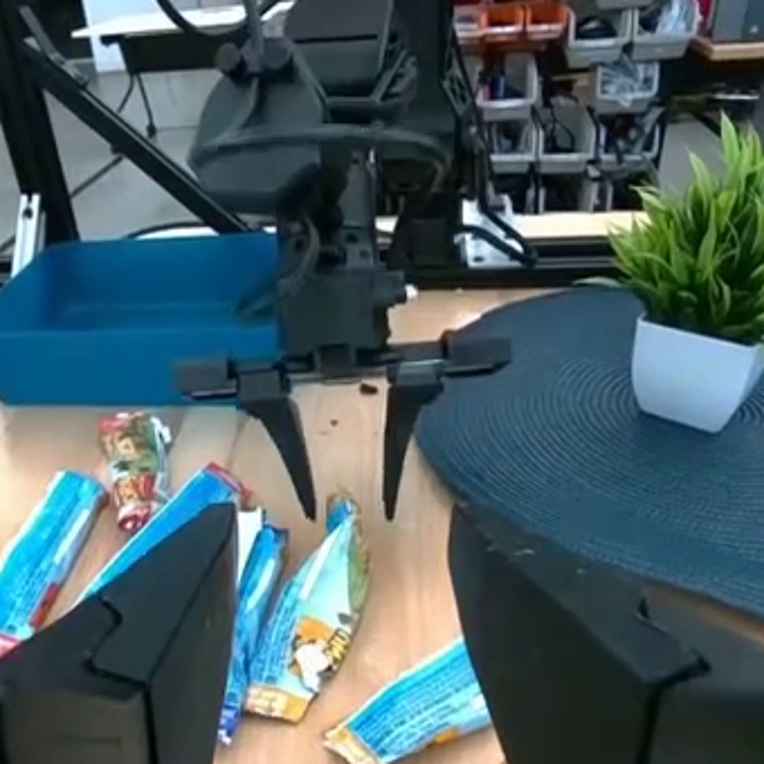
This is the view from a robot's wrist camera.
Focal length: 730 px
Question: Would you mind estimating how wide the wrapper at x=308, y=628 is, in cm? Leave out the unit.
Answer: 3.9

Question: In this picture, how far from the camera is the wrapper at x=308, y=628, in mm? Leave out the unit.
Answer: 350

